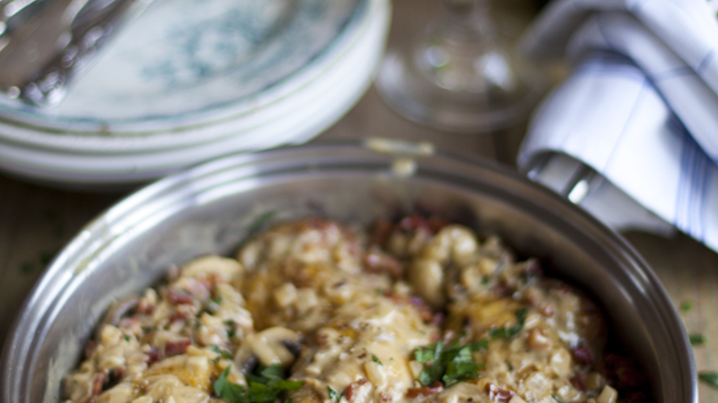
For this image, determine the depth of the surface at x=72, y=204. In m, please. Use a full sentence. From the lens, the surface at x=72, y=204 is about 0.662 m away.
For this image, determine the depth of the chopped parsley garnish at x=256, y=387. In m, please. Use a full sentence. From the lens, the chopped parsley garnish at x=256, y=387 is about 0.542 m away.
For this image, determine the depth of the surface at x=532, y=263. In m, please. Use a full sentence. From the lens, the surface at x=532, y=263 is about 0.581 m away.
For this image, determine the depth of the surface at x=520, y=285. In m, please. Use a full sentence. From the lens, the surface at x=520, y=285 is about 0.578 m away.
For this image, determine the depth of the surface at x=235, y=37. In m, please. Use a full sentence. From the lens, the surface at x=235, y=37 is about 0.695 m away.
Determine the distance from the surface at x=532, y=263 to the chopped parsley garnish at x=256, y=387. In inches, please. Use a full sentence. In the real scene, the surface at x=532, y=263 and the chopped parsley garnish at x=256, y=387 are separated by 4.7 in, point to point.
